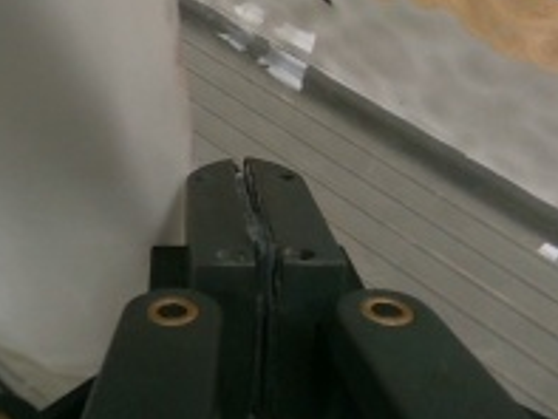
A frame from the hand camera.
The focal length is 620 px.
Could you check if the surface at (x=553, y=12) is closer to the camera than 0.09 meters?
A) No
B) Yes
A)
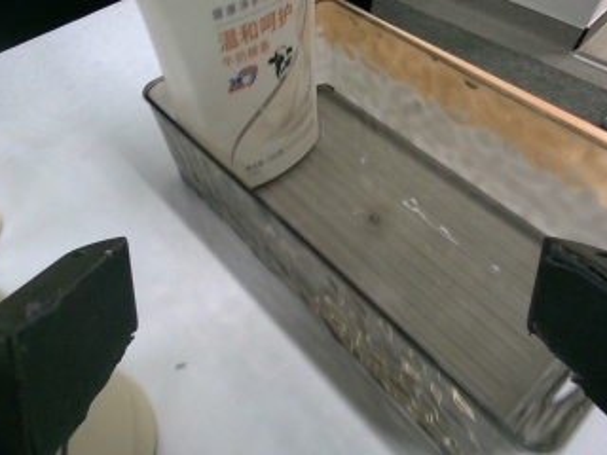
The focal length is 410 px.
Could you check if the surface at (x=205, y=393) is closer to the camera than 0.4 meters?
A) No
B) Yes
B)
